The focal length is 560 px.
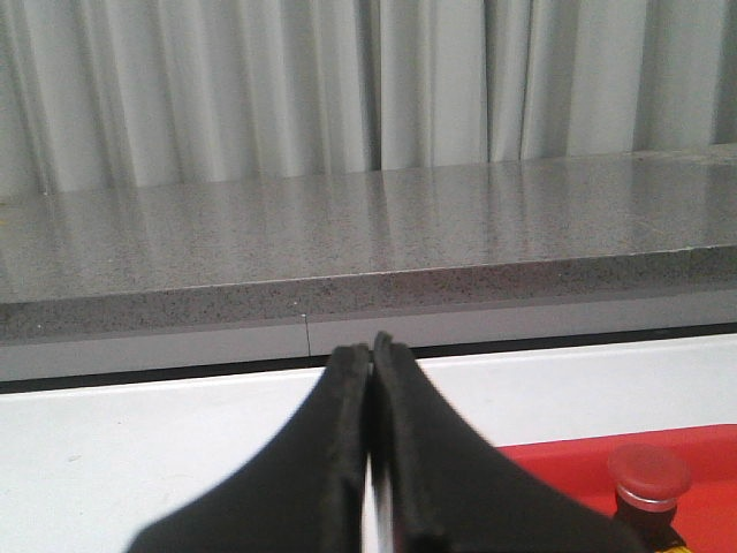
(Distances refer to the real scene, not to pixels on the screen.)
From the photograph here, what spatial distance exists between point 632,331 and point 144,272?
1.686ft

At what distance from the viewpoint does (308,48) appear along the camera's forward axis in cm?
101.9

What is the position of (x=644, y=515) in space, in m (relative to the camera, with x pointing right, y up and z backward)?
(0.134, -0.129, -0.277)

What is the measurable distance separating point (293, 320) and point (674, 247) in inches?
14.97

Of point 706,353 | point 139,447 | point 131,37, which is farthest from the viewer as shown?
point 131,37

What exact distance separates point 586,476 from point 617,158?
802 millimetres

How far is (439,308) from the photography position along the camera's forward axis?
1.844ft

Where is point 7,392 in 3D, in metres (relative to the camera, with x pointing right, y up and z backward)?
(-0.364, -0.142, -0.572)

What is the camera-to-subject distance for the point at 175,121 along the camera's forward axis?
3.448 feet

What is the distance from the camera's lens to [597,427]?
452mm

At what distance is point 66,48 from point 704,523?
110.5 centimetres

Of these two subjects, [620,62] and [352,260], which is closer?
[352,260]

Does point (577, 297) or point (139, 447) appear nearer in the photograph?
point (139, 447)

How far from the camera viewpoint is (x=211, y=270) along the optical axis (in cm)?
59.2

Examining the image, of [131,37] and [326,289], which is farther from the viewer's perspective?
[131,37]

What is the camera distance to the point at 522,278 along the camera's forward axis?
0.55 metres

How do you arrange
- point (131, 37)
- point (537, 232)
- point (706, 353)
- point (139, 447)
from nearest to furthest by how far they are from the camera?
point (139, 447) → point (706, 353) → point (537, 232) → point (131, 37)

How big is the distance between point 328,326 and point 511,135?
0.64 m

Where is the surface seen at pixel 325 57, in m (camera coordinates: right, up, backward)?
(-0.079, 0.347, -1.016)

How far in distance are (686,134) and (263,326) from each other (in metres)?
0.90

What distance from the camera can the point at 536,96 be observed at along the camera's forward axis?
103.3 cm

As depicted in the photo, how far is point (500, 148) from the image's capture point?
1057 millimetres

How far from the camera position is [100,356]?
569 mm
